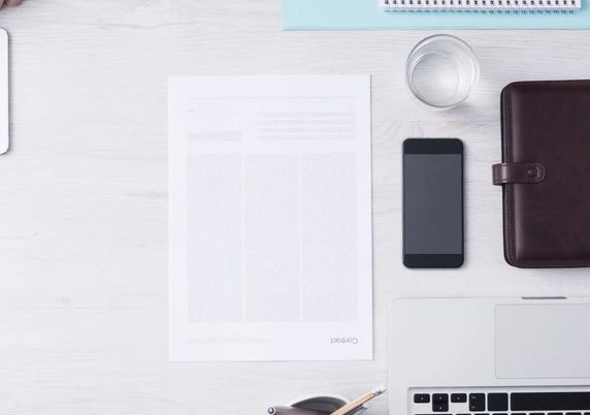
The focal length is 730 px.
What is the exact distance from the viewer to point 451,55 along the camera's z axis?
931 millimetres

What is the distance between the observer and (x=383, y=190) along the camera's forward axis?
94 cm

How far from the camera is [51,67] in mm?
934

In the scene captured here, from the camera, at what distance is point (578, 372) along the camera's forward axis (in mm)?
908

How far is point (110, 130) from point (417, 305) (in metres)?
0.45

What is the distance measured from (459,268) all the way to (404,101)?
224 millimetres

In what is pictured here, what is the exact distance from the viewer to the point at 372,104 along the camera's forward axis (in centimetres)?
94

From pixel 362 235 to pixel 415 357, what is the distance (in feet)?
0.54

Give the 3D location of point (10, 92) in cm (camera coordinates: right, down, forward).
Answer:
(-37, -15, 93)

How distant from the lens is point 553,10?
947 millimetres

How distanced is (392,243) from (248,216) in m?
0.19

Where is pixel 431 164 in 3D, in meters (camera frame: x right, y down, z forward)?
(0.17, -0.05, 0.93)

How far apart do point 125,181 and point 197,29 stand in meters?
0.22

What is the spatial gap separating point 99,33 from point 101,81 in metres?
0.06

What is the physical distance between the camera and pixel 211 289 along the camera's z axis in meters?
0.92

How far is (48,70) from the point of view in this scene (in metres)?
0.93

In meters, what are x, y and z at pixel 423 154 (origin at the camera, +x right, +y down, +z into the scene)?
(0.16, -0.07, 0.93)

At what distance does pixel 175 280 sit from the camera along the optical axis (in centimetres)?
92
